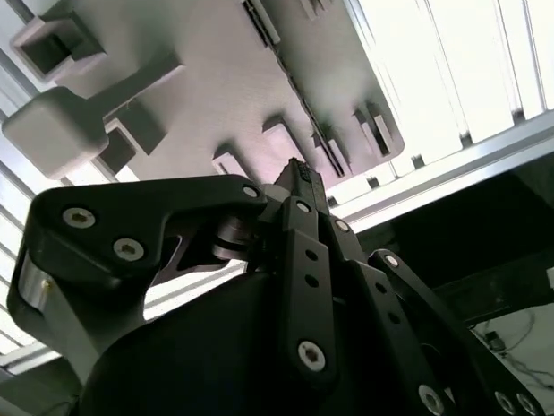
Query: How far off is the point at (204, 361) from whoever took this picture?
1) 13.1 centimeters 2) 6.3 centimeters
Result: 2) 6.3 centimeters
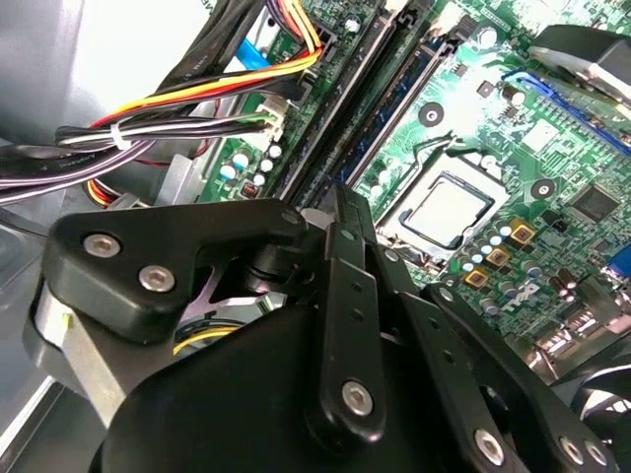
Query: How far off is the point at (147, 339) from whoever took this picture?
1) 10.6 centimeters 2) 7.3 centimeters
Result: 2) 7.3 centimeters
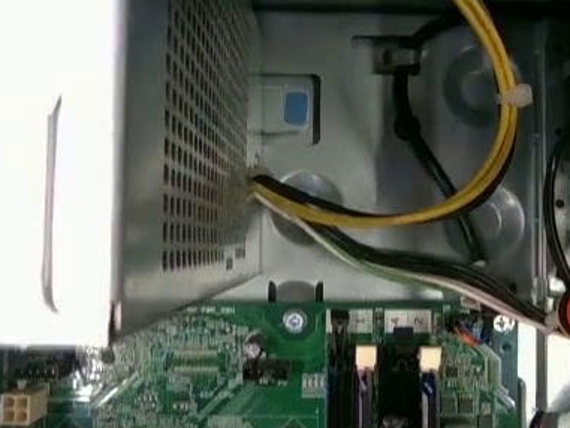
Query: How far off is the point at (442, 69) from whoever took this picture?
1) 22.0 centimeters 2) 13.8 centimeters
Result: 1) 22.0 centimeters
